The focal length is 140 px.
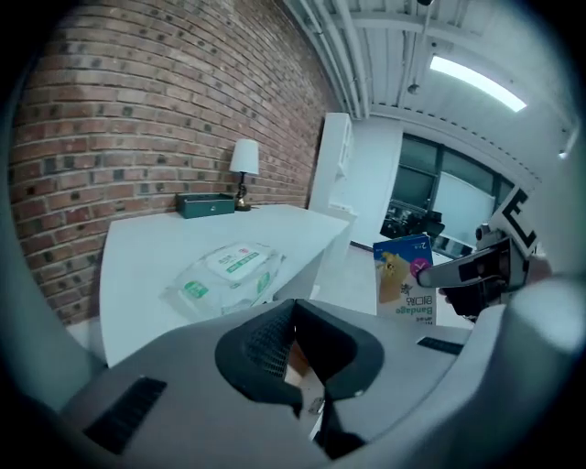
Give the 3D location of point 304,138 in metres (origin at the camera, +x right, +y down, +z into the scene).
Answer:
(0.115, -1.051, 1.433)

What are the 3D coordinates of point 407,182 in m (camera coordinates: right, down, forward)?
(2.588, -1.073, 2.559)

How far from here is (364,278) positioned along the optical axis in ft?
5.972

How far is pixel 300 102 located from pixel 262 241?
152.9cm

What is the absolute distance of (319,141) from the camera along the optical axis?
1.781 m

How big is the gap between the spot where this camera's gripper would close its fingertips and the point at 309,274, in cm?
95.9

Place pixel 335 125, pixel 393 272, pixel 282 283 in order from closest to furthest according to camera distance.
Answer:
pixel 393 272, pixel 282 283, pixel 335 125

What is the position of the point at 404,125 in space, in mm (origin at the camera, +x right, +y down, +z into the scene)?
(2426, -2298, 2145)

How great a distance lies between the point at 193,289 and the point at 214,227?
0.383 m

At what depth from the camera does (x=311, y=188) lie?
2050mm

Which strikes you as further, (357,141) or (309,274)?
(357,141)

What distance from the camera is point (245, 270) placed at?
0.754 feet

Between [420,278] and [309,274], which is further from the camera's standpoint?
[309,274]

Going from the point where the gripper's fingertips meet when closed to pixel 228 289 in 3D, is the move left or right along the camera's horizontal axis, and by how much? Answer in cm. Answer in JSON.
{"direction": "left", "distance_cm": 10.4}

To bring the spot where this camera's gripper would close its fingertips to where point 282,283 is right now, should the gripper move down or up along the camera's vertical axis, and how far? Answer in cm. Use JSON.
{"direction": "down", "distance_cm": 6.7}

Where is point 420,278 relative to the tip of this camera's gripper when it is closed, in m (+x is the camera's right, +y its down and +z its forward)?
(0.169, 0.016, 0.039)

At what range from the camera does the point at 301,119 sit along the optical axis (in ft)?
4.135

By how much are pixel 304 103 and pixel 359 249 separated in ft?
9.299

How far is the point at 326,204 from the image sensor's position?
1.864 m

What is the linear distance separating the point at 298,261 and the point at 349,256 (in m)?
2.326

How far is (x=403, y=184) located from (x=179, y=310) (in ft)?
12.481

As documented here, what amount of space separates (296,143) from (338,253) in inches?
58.74

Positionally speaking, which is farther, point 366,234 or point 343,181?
point 366,234

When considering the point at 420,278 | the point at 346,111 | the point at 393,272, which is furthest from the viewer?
the point at 346,111

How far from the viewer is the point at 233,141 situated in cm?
74.1

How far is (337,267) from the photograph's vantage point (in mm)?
1920

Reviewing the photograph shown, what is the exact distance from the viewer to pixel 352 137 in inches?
80.00
